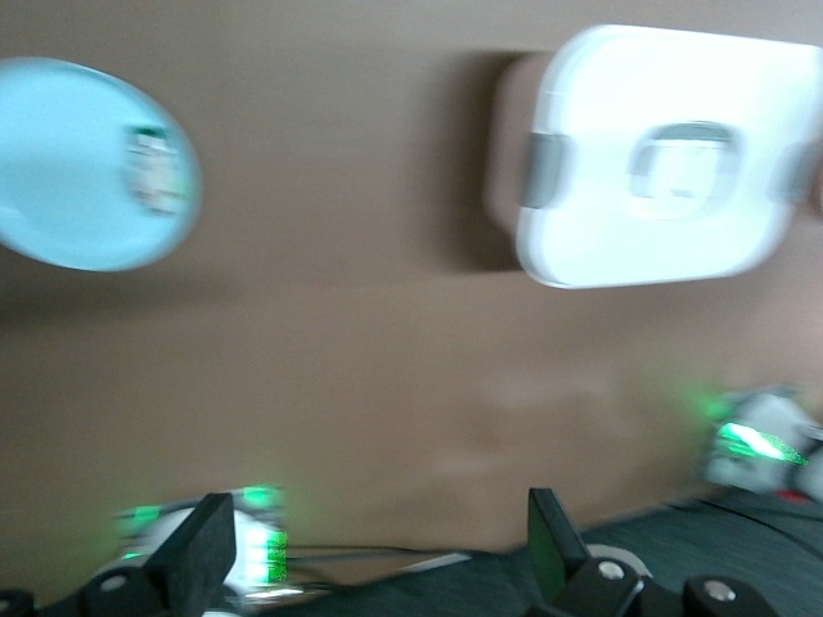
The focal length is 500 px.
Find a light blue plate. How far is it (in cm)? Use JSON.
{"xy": [72, 212], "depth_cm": 47.4}
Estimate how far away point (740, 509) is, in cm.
111.9
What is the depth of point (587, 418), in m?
0.853
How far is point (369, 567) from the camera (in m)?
0.846
